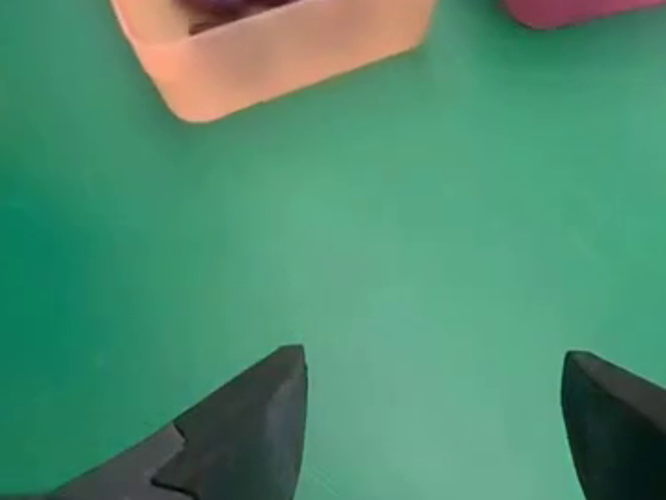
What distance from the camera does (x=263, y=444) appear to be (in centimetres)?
7.7

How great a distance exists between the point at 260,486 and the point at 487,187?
11.27 inches

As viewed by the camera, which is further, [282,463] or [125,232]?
[125,232]

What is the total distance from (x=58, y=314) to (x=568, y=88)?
319 mm

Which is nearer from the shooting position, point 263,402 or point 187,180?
point 263,402

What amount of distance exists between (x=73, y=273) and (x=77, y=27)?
18.4 centimetres

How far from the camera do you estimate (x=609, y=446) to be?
8.4 cm

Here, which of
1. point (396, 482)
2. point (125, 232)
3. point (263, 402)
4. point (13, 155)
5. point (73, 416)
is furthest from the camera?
point (13, 155)

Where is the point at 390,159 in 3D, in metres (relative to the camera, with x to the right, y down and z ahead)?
(0.034, -0.052, 0.350)

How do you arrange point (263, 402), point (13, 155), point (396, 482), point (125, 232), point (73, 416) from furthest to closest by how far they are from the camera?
1. point (13, 155)
2. point (125, 232)
3. point (73, 416)
4. point (396, 482)
5. point (263, 402)

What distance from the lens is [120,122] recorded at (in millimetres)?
372

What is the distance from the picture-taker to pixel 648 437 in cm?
7.4

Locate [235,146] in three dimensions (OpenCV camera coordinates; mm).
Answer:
(-55, -60, 359)

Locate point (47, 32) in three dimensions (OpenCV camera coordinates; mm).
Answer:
(-183, -140, 411)

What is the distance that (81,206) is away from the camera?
1.128 feet

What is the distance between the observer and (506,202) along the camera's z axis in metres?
0.33

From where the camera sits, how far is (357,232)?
0.33 m

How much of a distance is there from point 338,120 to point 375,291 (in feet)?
0.38

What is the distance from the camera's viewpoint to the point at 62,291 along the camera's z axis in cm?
31.9

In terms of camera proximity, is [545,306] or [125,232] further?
[125,232]

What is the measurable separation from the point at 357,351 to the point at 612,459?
0.704ft

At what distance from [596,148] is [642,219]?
0.05m

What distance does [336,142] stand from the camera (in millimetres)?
358
